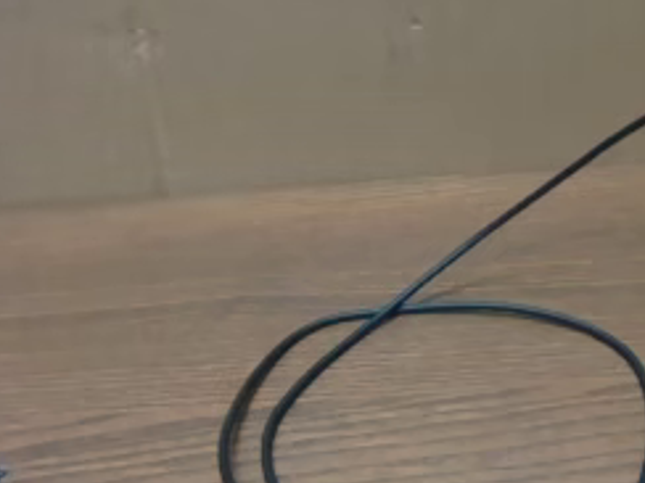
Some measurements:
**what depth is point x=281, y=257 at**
54.9 cm

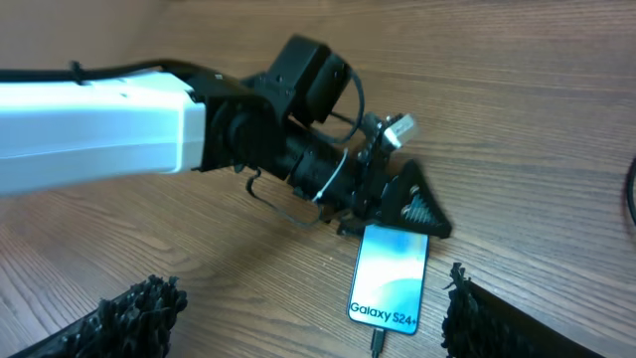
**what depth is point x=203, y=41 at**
72.3 cm

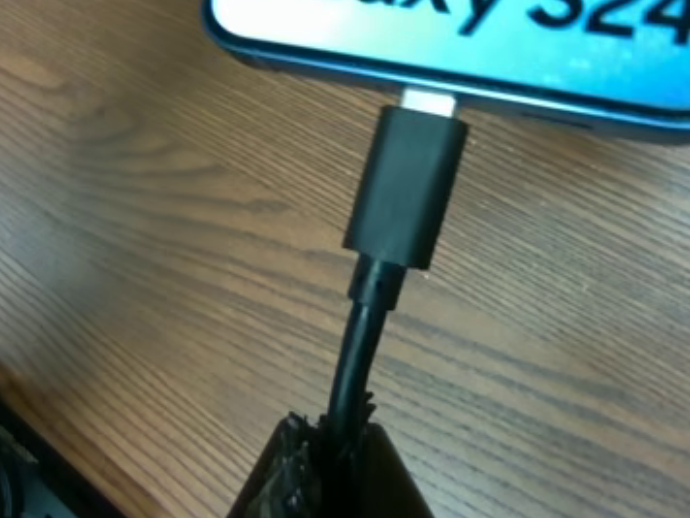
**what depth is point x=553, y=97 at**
7.4 cm

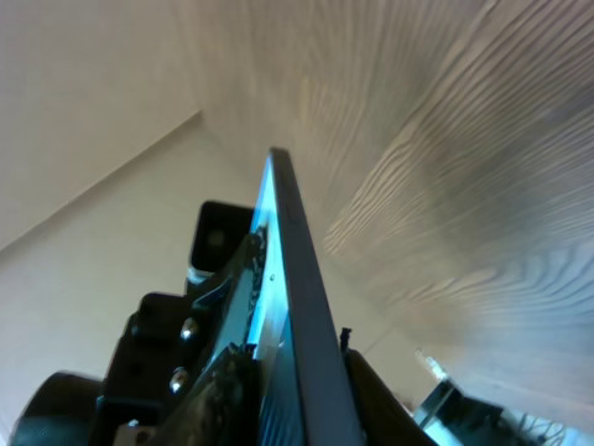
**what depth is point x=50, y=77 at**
53.4 cm

